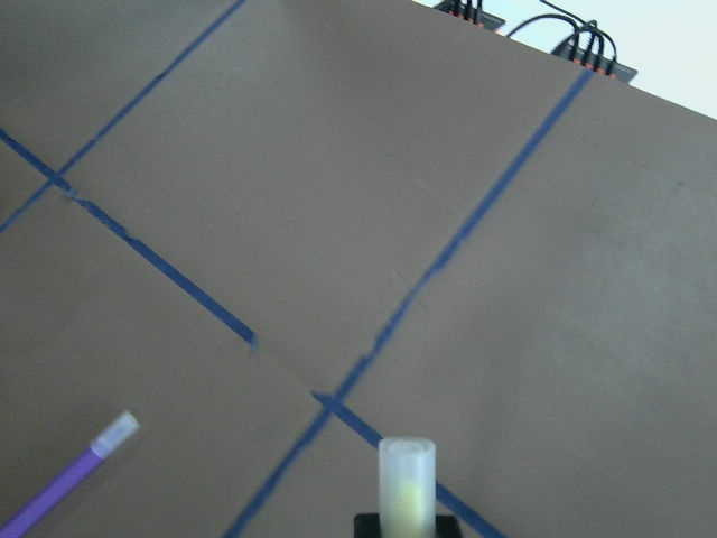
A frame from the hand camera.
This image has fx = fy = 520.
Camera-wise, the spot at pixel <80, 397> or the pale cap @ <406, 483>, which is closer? pale cap @ <406, 483>
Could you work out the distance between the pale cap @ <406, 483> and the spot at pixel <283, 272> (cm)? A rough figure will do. 34
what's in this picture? a brownish-grey surface marked with lines of blue tape, with a purple stick-like object with a pale end at the lower left and a whitish rounded tip poking up at the bottom.
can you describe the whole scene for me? a flat brownish-grey surface is divided up by strips of blue tape, one of which has a gap in it. a purple stick-like object with a pale end lies at the lower left, and a whitish rounded tip with dark parts beside it sticks up at the bottom edge. at the top right, past the edge of the surface, there are some black cables and a bright background.
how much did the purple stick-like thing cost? can't tell its price from a photo.
